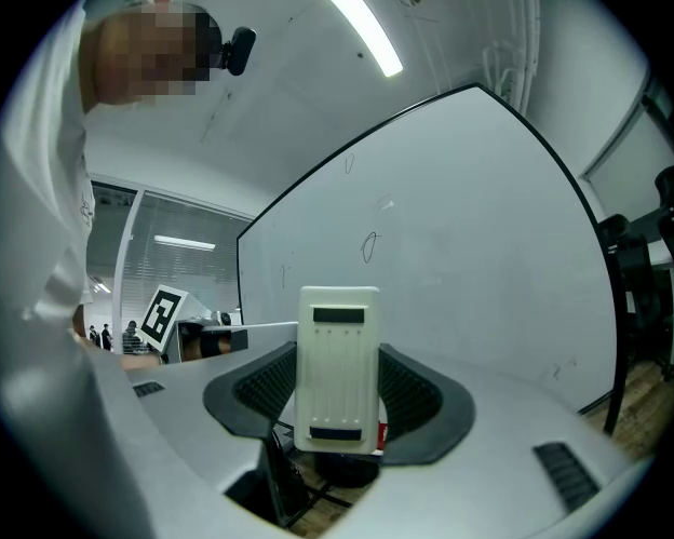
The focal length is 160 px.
Input: From where this photo was taken, how far away is the spot at [199, 267], in cm? No need to be exact. Digits only.
Output: 114
Input: Check whether the distance from the camera to the spot at [202, 287] exceeds 270 cm.
Output: no
Input: What's nearer the camera in this picture, the spot at [455, 288] or the spot at [326, 190]?
Output: spot at [455, 288]
